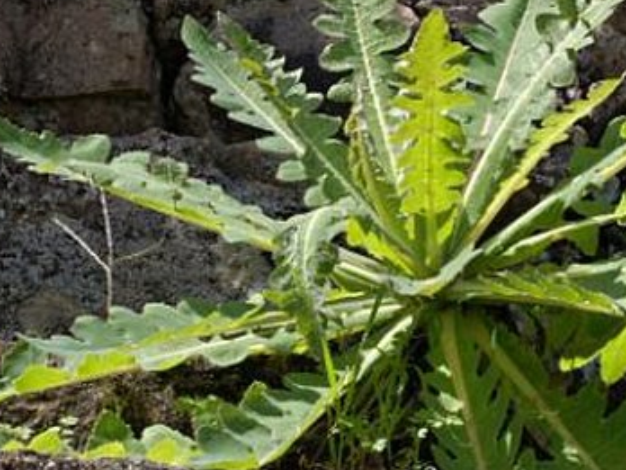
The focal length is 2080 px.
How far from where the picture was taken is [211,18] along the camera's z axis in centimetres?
394

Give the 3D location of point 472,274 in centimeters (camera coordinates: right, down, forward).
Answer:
(24, 6, 315)

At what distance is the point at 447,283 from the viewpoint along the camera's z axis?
3.05m

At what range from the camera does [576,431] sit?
2.93 meters

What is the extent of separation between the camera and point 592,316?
3102 mm

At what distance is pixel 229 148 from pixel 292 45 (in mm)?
243

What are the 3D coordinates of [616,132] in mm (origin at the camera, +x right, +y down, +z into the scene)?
(487, -165, 3326)

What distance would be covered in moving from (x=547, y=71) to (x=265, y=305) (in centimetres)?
62

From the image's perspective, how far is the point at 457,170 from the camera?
10.6 ft

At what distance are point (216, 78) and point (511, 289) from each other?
0.74 metres

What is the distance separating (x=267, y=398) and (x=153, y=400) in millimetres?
272

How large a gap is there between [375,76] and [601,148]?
388mm

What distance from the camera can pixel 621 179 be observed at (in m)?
3.70

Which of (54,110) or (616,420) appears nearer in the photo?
(616,420)

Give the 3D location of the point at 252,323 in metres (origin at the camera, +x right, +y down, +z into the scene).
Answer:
(-0.09, 0.13, 3.08)

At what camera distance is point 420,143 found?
123 inches

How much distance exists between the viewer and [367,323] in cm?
306

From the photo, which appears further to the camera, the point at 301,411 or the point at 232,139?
the point at 232,139

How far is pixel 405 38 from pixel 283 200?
17.8 inches

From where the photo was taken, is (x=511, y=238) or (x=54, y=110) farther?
(x=54, y=110)

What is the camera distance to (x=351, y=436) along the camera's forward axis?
2.89m
